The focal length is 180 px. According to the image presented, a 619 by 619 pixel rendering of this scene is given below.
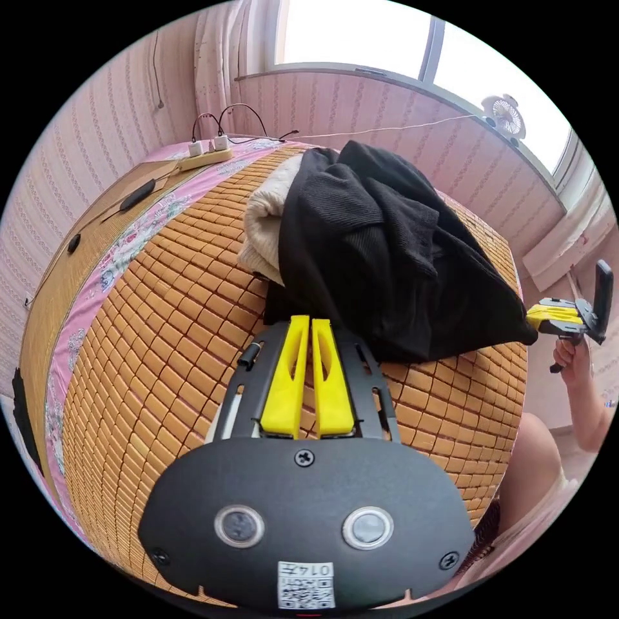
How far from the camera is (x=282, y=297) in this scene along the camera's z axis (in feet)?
0.78

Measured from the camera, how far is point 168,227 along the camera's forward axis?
12.73 inches

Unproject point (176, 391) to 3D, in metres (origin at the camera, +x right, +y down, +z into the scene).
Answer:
(-0.191, 0.106, 0.201)

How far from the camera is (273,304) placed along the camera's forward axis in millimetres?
242

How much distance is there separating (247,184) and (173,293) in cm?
34.3

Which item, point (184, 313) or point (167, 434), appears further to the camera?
point (184, 313)

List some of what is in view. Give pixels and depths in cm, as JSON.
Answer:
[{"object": "bamboo bed mat", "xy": [161, 336], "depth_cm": 22.8}, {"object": "cream garment", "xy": [267, 229], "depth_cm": 18.7}]

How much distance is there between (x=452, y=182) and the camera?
2.448ft

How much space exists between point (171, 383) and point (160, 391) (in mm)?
25

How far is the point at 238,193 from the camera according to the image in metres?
0.37

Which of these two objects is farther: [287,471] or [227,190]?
[227,190]

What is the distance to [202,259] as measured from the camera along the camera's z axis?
0.938ft

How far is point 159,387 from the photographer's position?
198mm

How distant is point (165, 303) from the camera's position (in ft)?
0.82

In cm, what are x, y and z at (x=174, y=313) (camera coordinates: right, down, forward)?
(-22.3, -0.4, 24.4)

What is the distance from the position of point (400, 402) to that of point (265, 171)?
2.067ft

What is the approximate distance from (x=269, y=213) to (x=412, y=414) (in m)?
0.31
